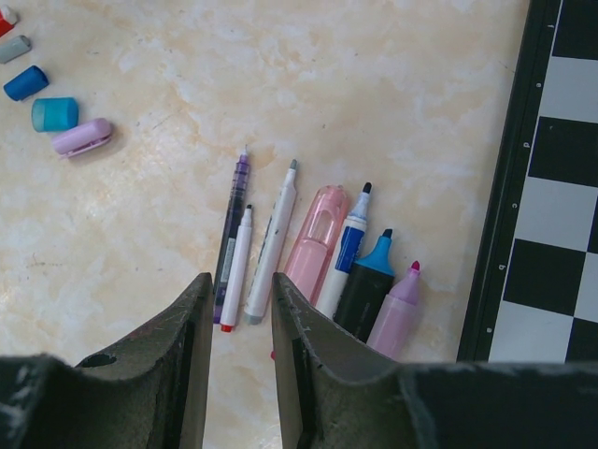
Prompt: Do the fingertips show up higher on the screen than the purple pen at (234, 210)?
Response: No.

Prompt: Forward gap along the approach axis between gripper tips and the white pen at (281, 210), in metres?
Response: 0.099 metres.

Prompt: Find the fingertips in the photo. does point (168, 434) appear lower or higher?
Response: Lower.

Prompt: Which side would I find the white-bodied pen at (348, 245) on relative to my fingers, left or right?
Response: Right.

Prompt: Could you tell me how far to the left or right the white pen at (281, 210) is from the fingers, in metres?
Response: Right: 0.023 metres.

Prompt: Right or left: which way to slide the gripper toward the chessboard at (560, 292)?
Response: Right.

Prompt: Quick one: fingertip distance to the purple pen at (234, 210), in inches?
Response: 5.1 inches.

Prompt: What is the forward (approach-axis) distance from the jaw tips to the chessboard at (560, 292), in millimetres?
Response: 32 millimetres.

